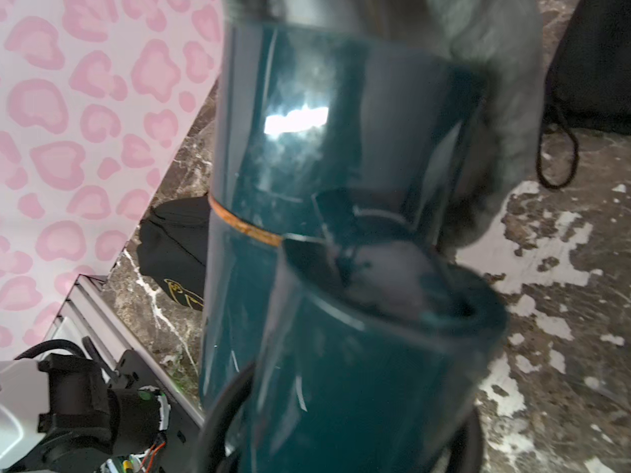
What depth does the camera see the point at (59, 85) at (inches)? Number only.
18.6

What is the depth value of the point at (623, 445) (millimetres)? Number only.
218

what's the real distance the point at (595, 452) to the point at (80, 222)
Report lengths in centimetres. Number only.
67.3

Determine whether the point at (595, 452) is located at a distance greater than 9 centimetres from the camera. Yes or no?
yes

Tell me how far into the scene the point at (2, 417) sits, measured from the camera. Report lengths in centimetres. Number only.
22.6

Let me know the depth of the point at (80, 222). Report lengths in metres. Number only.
0.541

